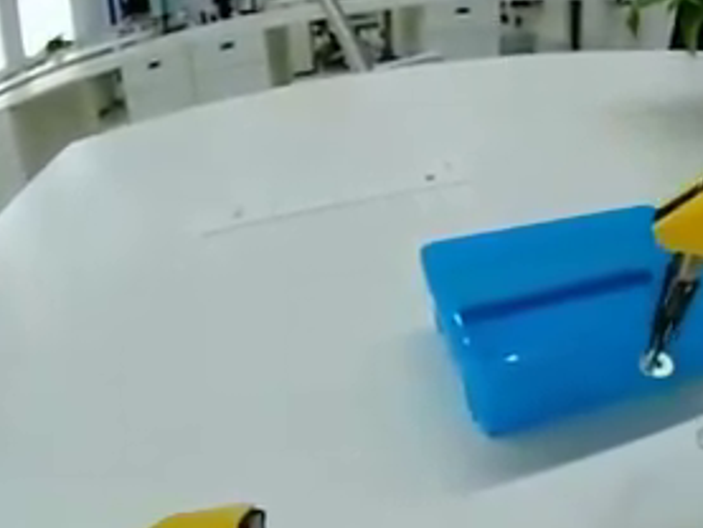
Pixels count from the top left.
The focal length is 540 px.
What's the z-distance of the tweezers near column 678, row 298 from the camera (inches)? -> The tweezers near column 678, row 298 sits about 6.9in away.
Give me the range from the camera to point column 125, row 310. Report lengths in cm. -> 43.4cm, roughly.
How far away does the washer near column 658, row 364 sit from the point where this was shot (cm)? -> Around 19.7cm.
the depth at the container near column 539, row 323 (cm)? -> Approximately 32.0cm.
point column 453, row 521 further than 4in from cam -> Yes.
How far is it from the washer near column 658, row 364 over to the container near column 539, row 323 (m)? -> They're about 0.123m apart.
